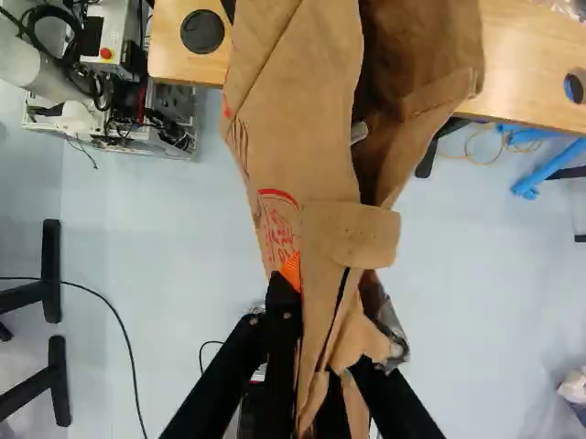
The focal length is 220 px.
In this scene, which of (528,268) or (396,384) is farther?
(528,268)

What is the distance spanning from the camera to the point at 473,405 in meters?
1.251

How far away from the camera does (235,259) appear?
1.200 m

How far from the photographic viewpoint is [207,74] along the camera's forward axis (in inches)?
17.70

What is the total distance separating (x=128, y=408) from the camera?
1263mm

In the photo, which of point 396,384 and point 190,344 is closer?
point 396,384

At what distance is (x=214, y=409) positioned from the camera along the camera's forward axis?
0.085m

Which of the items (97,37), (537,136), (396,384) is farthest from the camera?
(537,136)

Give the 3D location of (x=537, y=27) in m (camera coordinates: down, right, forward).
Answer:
(-0.446, 0.520, 0.440)

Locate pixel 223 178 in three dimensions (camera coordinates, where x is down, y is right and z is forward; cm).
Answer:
(-26.8, -41.5, 116.3)

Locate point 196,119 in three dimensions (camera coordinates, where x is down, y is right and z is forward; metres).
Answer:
(-0.552, -0.529, 1.087)

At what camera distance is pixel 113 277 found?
1210 mm

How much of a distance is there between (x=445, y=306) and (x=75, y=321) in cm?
212.6

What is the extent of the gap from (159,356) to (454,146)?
79.40 inches

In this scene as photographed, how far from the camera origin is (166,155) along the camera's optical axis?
111.0cm

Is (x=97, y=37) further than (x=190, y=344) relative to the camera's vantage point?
No

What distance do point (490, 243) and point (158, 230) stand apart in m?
1.825

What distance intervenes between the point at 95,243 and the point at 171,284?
48.5 cm

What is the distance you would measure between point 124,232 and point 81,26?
91.4 centimetres

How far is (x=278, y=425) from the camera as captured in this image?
7.8cm

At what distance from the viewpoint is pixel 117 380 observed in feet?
4.102

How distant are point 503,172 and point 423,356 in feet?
3.657

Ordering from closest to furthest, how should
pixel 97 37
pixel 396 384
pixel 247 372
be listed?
1. pixel 396 384
2. pixel 247 372
3. pixel 97 37
